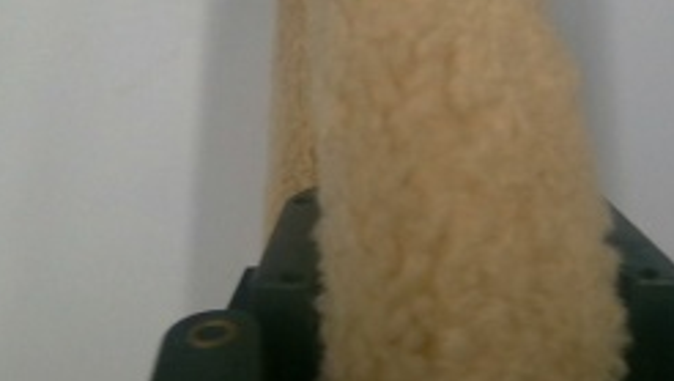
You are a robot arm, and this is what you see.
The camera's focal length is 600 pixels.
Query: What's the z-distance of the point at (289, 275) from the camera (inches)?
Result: 3.1 inches
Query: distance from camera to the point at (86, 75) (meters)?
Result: 0.198 meters
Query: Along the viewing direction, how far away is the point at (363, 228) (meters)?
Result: 0.074 meters
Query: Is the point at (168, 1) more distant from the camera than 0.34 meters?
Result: No
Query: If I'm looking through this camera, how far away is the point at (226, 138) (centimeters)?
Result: 19.1 centimeters
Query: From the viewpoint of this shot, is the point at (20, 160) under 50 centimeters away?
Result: Yes
